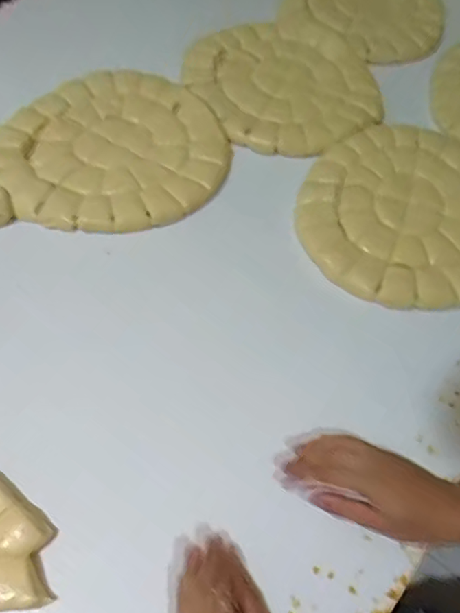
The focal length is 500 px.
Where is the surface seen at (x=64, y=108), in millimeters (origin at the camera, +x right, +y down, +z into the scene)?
(-245, -291, 739)

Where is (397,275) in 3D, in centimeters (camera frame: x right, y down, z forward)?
(21.5, -3.9, 65.7)

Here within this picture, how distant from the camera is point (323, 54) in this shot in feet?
2.751

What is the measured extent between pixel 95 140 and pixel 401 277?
18.03 inches

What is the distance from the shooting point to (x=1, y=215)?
62.4 cm

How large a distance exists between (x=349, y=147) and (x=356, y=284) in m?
0.204

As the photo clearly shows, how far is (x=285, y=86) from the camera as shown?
0.797 meters

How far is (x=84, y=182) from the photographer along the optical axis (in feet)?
2.183

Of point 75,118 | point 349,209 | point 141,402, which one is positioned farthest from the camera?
point 141,402

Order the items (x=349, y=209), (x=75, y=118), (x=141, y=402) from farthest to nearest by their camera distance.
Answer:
(x=141, y=402), (x=75, y=118), (x=349, y=209)

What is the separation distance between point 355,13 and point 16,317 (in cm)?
77.4

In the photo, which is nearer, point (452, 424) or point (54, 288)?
point (452, 424)

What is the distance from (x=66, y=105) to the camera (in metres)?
0.742

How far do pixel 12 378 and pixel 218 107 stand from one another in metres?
0.517

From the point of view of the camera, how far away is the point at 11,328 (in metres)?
0.778

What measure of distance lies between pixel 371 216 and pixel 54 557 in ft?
2.083

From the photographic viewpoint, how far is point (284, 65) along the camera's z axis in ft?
2.683

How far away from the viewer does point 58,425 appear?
77.4 centimetres

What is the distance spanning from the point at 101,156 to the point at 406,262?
43.6cm

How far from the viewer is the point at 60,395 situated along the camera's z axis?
2.579 ft

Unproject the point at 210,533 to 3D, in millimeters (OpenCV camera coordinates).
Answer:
(-19, 218, 480)

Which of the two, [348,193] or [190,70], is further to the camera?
[190,70]

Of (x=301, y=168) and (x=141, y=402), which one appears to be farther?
(x=141, y=402)
